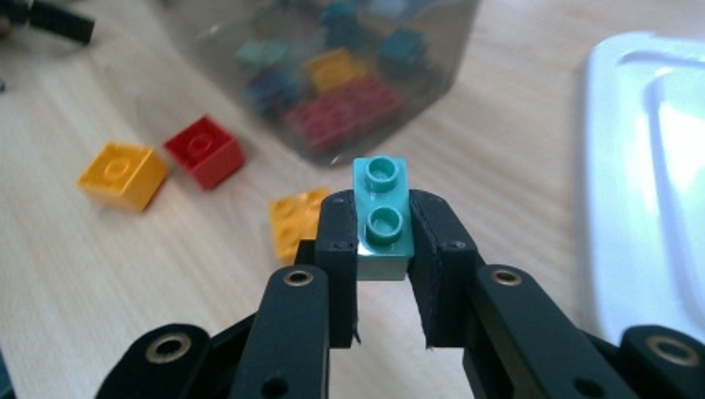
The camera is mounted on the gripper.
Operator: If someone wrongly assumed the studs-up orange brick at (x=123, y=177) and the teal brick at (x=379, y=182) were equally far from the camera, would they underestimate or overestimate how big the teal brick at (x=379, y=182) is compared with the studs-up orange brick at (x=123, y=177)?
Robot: overestimate
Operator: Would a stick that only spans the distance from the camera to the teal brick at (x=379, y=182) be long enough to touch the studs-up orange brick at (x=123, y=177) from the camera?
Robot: no
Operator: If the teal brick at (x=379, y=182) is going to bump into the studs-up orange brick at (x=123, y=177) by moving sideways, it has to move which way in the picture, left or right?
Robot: left
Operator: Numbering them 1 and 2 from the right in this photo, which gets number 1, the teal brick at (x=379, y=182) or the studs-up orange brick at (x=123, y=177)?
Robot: the teal brick
